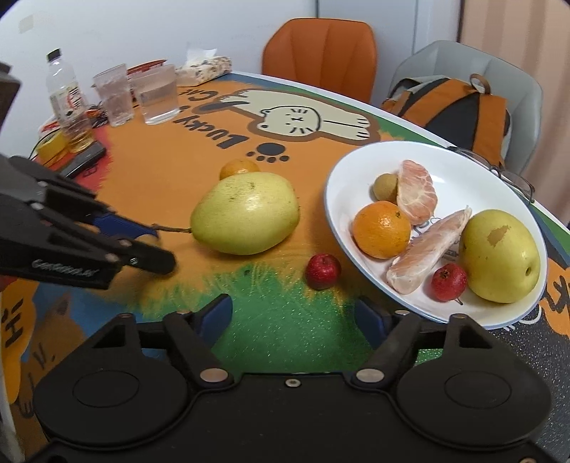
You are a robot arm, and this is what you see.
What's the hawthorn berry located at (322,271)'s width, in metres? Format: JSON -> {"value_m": 0.023}
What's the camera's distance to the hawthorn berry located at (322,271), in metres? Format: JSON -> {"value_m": 0.173}
